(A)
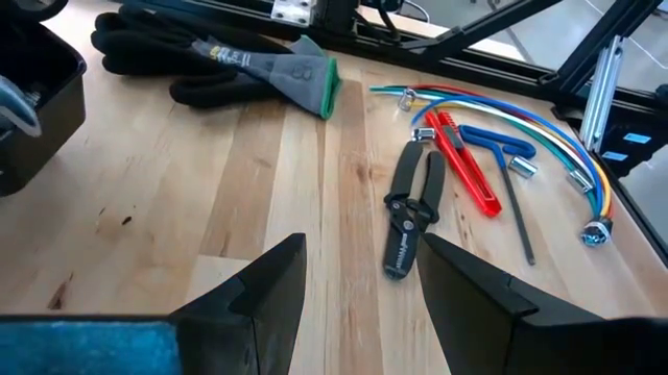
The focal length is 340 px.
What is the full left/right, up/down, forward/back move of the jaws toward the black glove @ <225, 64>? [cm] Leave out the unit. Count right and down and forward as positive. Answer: -12.0, -5.9, +25.7
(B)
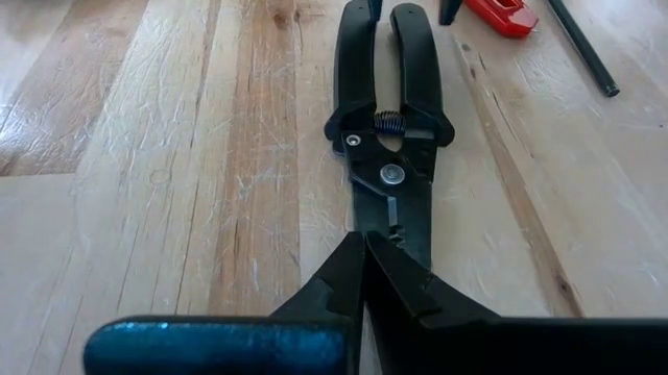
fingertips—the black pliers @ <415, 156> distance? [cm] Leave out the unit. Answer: 5.2
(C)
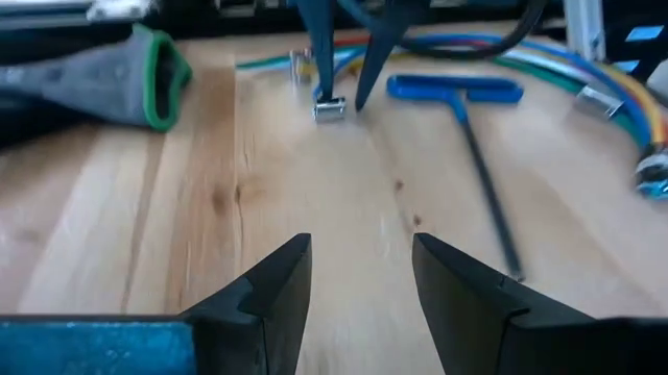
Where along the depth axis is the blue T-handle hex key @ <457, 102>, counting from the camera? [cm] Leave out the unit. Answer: 24.3
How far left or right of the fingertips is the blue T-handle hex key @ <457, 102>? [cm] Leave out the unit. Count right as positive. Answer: +7.7
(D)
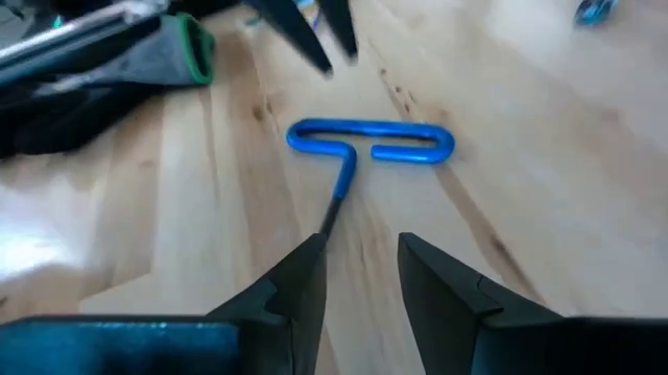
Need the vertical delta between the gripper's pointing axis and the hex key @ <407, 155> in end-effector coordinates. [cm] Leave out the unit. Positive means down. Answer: -0.9
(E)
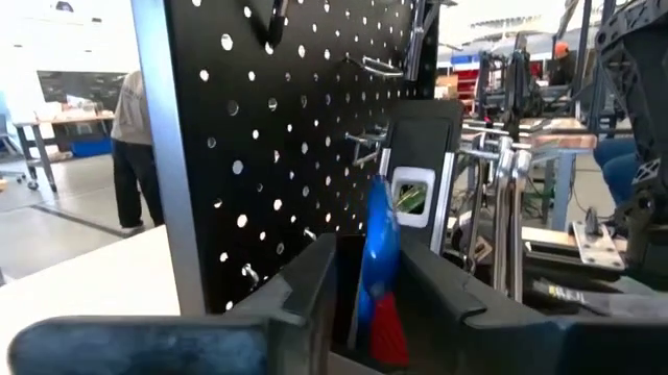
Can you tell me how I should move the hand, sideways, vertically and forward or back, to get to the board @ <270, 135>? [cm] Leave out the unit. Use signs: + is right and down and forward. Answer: -4.2, -2.4, +6.5
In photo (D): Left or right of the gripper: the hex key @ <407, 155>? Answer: right
